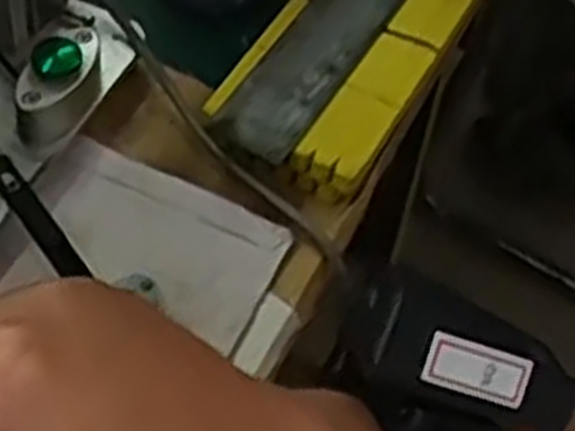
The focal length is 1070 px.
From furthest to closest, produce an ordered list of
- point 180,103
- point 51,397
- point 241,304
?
point 180,103
point 241,304
point 51,397

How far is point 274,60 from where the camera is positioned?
1.682 ft

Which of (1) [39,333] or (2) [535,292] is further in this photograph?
(2) [535,292]

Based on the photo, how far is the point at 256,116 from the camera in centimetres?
49.3

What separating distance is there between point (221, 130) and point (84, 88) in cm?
6.8

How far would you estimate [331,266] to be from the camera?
19.09 inches

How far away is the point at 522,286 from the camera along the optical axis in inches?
49.72

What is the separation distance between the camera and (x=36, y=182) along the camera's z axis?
47.6 centimetres

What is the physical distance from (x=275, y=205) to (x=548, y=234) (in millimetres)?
943

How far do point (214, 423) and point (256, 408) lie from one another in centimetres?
1.8

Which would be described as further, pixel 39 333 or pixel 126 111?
pixel 126 111

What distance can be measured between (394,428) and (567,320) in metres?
0.97

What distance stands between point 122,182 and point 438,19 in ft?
0.60

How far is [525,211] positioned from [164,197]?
938 millimetres

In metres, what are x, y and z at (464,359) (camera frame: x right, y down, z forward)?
(0.053, 0.043, 0.336)

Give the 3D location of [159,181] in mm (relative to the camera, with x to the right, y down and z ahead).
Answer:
(-59, -16, 488)

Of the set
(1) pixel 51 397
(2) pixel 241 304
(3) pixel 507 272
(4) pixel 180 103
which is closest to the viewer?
(1) pixel 51 397

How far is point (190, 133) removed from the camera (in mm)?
507

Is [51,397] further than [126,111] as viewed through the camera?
No

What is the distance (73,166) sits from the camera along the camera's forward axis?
0.49 meters

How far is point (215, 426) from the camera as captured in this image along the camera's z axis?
32.3cm

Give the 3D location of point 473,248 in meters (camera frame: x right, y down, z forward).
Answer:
(0.211, 0.037, 1.263)

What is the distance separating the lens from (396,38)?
53.5 cm
